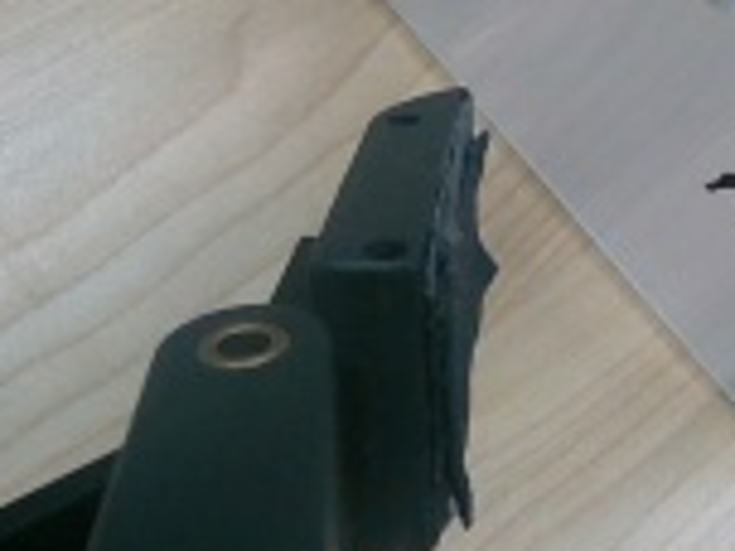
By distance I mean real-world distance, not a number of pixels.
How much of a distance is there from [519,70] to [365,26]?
4.1cm

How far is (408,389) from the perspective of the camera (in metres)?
0.083

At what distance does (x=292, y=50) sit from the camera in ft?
0.749

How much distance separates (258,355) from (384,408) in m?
0.011

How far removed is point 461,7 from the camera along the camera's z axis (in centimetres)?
21.2

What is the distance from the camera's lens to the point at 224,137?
0.724 feet

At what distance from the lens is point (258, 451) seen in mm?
67

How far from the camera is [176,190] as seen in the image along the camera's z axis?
0.216 m

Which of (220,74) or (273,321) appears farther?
(220,74)

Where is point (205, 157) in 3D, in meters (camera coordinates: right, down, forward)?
(-0.032, -0.024, 0.219)

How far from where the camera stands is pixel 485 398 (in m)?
0.211

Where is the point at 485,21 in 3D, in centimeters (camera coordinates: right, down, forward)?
(2.4, -5.1, 20.9)

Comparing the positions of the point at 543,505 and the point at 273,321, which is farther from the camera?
the point at 543,505

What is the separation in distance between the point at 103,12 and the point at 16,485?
95 millimetres

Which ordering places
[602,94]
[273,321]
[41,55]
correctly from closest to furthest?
[273,321], [602,94], [41,55]

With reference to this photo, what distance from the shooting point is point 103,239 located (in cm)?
21.1

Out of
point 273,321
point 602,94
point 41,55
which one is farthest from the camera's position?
point 41,55

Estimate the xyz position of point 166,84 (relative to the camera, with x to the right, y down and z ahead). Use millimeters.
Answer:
(-40, -39, 222)

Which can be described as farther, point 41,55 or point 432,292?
point 41,55

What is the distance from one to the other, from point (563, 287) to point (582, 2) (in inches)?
2.52

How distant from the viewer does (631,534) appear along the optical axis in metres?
0.207
